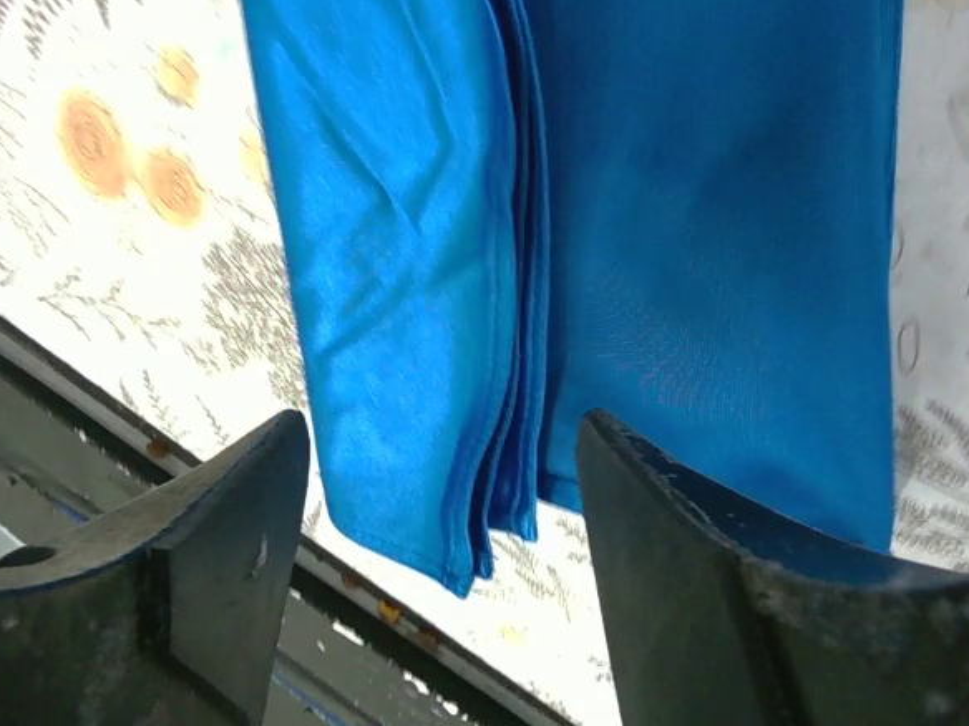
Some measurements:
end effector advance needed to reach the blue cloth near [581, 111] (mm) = 66
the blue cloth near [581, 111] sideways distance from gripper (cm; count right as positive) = +3.3
